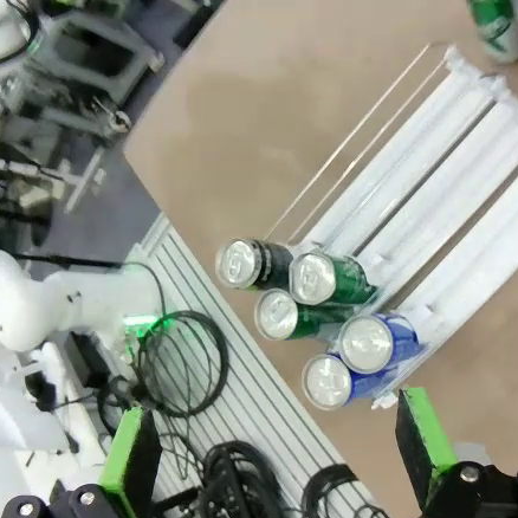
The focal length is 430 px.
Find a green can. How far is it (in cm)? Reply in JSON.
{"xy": [323, 278], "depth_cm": 39.5}
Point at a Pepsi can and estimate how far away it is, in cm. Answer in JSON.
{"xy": [375, 342], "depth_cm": 36.7}
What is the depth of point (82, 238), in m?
2.406
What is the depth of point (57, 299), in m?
0.687
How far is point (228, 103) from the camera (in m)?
0.659
